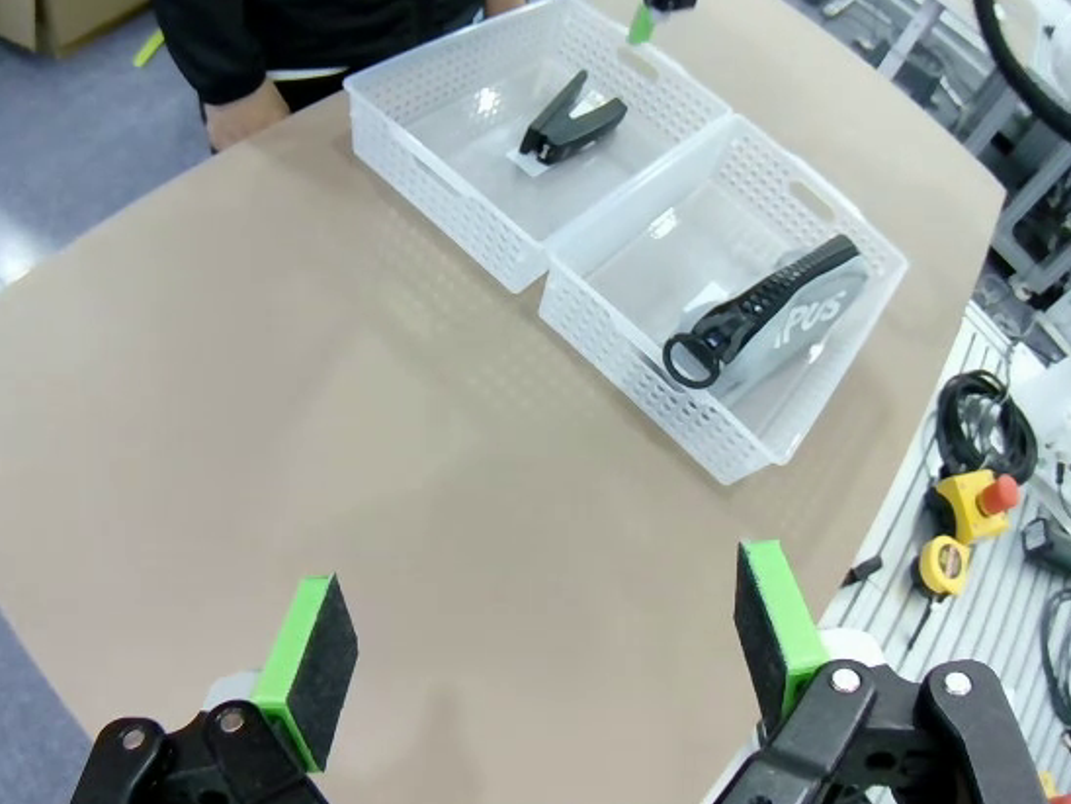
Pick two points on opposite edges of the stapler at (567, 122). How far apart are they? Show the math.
Actual span ≈ 5.2 cm
Endpoints: (547, 104), (589, 143)
Span in the image = √((589 - 547)² + (143 - 104)²) = 57 px
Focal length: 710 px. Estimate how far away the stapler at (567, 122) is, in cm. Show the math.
Depth = focal length · actual span / span in the image = 710 · 5.2 / 57 = 64.8 cm
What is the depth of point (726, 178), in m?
0.647
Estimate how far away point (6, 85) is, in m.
1.739
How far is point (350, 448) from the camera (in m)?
0.456
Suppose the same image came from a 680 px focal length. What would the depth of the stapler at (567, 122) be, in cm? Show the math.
Depth = focal length · actual span / span in the image = 680 · 5.2 / 57 = 62.0 cm
